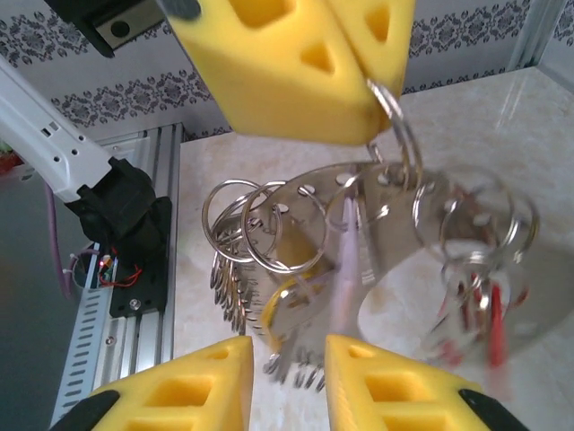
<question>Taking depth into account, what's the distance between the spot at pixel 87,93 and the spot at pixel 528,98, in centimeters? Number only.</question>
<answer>79.9</answer>
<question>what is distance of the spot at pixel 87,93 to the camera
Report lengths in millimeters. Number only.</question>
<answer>640</answer>
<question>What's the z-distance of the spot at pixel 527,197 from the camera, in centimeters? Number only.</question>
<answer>48.3</answer>
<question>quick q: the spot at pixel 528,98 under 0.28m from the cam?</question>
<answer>nope</answer>
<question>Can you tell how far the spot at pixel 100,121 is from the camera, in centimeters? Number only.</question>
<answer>68.5</answer>
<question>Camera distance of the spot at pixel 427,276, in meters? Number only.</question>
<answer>0.427</answer>
